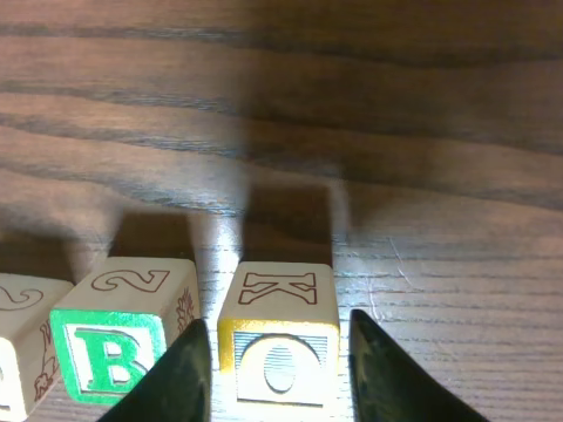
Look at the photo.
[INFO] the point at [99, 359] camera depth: 10 cm
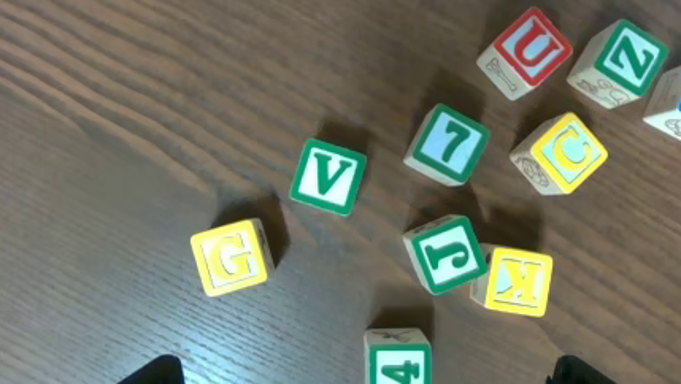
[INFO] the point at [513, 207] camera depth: 28 cm
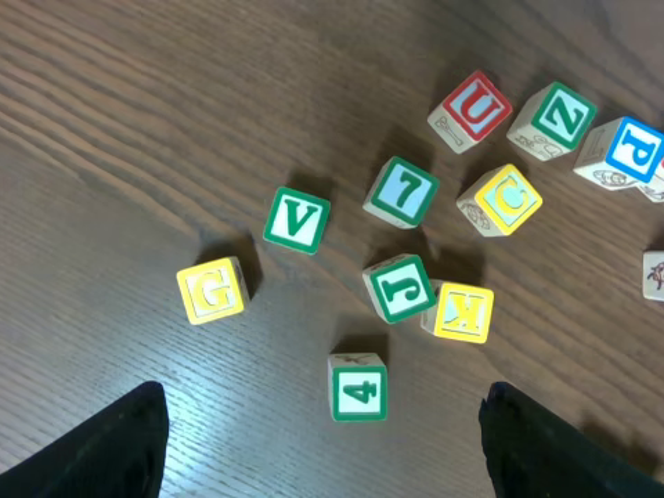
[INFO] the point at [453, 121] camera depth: 25 cm
